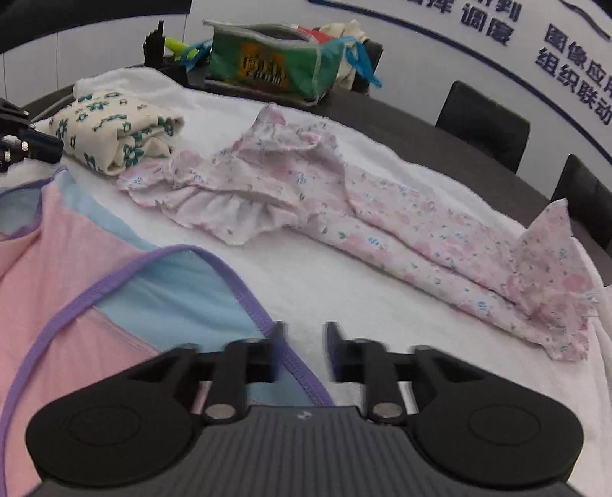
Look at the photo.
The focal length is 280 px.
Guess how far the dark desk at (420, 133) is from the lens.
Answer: approx. 58.5 cm
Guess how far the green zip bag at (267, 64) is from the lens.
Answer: approx. 47.4 cm
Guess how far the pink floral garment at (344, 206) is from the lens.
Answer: approx. 26.6 cm
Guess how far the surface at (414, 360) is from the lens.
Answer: approx. 8.6 cm
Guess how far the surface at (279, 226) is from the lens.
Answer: approx. 22.3 cm
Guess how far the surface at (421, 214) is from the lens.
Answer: approx. 29.3 cm
